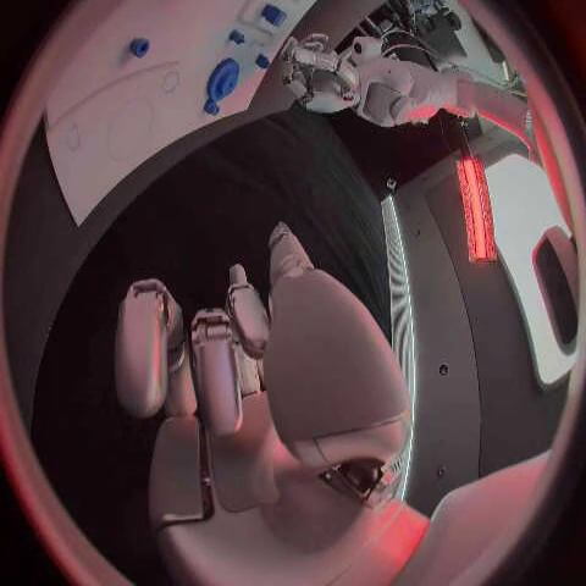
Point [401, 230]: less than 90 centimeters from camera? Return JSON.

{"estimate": false}

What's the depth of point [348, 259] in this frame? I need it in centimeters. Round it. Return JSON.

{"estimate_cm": 103}

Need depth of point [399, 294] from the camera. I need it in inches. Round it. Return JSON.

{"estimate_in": 53}

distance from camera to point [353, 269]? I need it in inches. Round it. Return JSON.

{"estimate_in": 41}

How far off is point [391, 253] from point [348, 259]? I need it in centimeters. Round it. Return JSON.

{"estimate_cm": 97}

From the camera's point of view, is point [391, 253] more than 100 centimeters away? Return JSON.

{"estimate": true}

